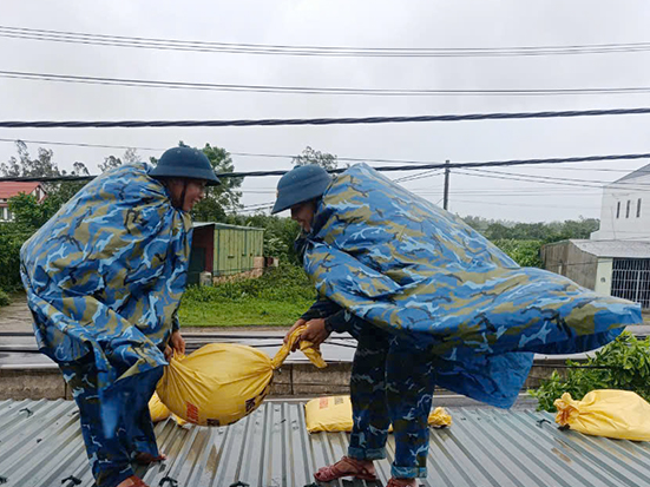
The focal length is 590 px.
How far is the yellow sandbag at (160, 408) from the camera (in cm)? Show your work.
Endpoints: (152, 394), (167, 418)
Physical size ≈ 19.3 cm
Size in pixels = √((167 - 152)² + (418 - 394)²) = 28 px
Depth = focal length · physical size / size in pixels = 590 · 19.3 / 28 = 406.7 cm
